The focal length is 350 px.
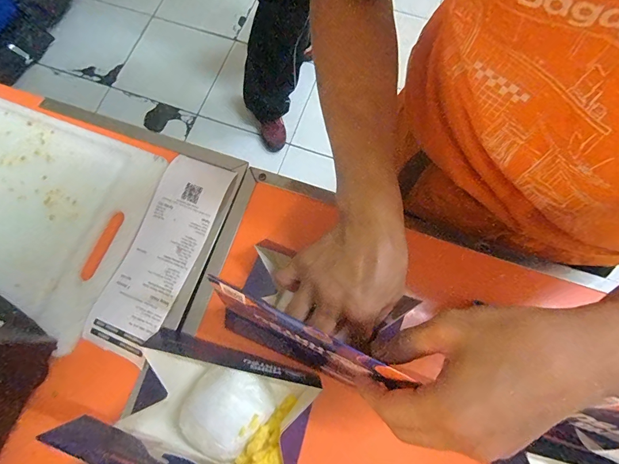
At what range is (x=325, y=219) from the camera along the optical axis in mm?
409

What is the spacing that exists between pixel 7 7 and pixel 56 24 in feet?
0.635

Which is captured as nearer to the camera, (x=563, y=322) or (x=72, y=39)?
(x=563, y=322)

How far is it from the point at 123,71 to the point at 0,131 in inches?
46.54

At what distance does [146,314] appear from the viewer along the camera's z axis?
367 millimetres

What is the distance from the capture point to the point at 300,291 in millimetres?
323

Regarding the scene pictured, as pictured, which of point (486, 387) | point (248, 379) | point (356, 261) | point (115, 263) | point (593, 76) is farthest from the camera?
point (115, 263)

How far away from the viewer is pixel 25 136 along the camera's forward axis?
0.418 meters

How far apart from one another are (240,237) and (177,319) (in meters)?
0.113

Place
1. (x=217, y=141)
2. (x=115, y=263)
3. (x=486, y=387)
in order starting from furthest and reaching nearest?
(x=217, y=141)
(x=115, y=263)
(x=486, y=387)

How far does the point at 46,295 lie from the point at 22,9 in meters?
1.556

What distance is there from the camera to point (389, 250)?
0.982 feet

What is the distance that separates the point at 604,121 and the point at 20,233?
0.532 meters

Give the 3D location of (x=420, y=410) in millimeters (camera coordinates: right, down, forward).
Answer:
(64, 103, 210)

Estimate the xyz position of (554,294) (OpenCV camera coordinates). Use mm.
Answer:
(338, 87, 516)

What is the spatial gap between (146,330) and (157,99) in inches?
51.19

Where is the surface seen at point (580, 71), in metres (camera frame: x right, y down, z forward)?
(0.164, -0.098, 0.228)

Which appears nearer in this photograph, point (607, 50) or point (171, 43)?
point (607, 50)

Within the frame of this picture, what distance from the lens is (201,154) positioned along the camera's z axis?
43.4cm

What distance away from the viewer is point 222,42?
1.468 metres

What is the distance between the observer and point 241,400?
12.64 inches

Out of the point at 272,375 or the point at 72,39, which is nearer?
the point at 272,375

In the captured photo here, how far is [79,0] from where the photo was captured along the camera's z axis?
58.54 inches
